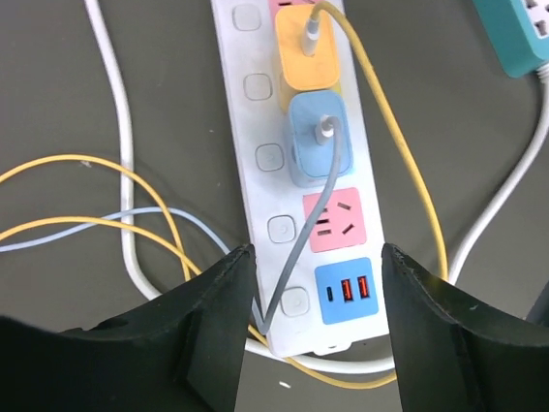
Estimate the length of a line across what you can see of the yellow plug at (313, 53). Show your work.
True size ≈ 2.9 cm
Edges: (276, 59), (336, 51)
Size in pixels = √((336 − 276)² + (59 − 51)²) = 61 px
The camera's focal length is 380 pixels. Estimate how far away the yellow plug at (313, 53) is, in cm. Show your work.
Depth = focal length × true size / size in pixels = 380 × 2.9 / 61 = 18.1 cm
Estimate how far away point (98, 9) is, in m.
0.229
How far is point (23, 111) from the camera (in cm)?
22.5
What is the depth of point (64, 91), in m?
0.228
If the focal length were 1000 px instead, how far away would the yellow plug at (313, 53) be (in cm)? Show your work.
Depth = focal length × true size / size in pixels = 1000 × 2.9 / 61 = 47.5 cm
